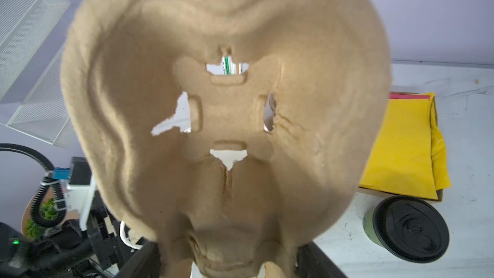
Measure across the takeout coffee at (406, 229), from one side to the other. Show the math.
Actual size: about 8.8 cm
Opposite edges: (392, 253), (425, 201)
Apparent size = sqrt((425 - 392)^2 + (253 - 201)^2) = 62 px
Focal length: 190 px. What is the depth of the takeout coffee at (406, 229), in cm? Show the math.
Distance = focal length * actual size / apparent size = 190 * 8.8 / 62 = 27.0 cm
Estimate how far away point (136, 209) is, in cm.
8.2
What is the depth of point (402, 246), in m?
0.28
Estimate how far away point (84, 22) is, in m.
0.05
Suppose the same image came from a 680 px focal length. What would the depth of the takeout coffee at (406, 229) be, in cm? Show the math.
Distance = focal length * actual size / apparent size = 680 * 8.8 / 62 = 96.5 cm
